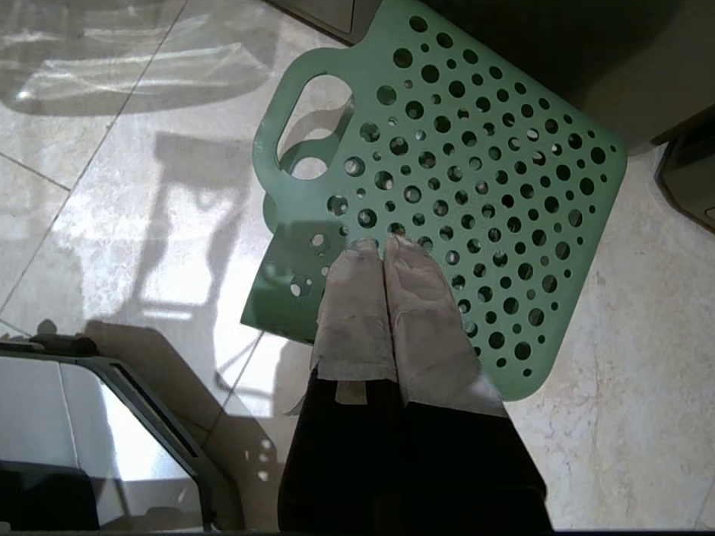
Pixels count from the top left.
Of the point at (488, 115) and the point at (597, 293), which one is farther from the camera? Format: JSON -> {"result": "point at (597, 293)"}
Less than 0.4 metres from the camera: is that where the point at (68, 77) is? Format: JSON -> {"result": false}
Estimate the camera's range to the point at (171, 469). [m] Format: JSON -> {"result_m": 0.438}
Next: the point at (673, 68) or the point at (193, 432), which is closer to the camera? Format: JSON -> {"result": "point at (673, 68)"}
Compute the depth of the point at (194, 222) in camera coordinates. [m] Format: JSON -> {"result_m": 0.704}
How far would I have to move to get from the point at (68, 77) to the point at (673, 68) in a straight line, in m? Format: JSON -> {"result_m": 0.788}
